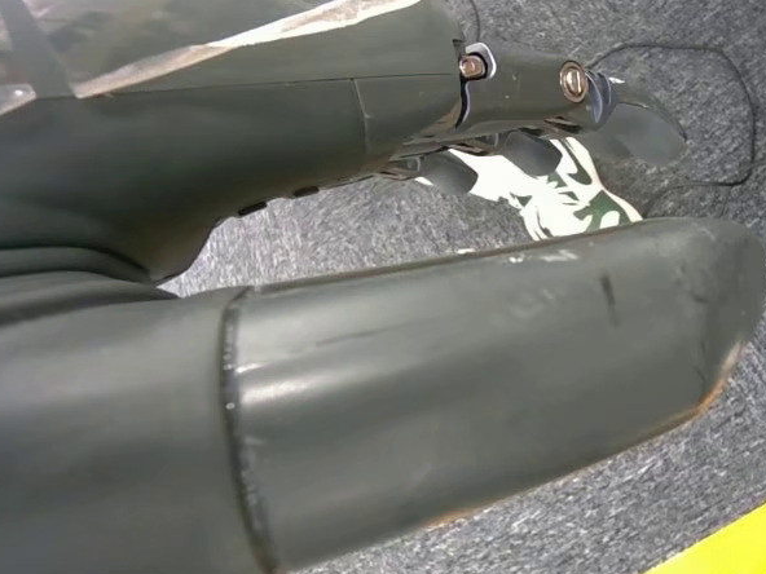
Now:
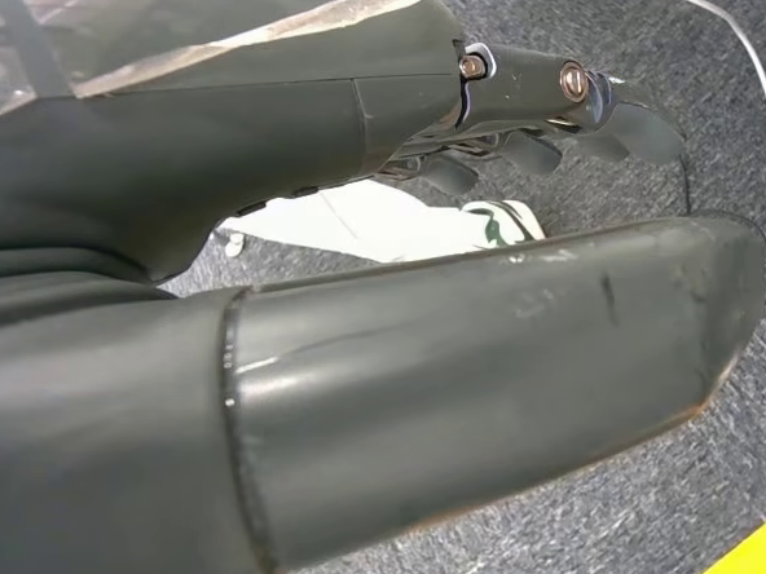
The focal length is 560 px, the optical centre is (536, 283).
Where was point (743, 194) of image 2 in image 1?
out of view
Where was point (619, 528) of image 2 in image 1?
[644, 473]
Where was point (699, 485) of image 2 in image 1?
[732, 440]
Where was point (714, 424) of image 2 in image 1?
[755, 381]
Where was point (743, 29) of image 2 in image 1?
out of view
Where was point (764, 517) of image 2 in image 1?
out of view
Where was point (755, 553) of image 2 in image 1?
out of view
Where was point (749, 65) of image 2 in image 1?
out of view
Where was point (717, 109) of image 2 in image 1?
out of view
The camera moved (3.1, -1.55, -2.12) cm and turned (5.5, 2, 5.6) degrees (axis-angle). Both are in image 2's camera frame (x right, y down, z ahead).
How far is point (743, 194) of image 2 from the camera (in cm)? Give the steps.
Match in image 1: out of view, so can't triangulate
Estimated depth ≈ 70.6 cm
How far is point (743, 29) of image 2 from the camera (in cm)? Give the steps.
Match in image 1: out of view, so can't triangulate
Estimated depth ≈ 79.2 cm
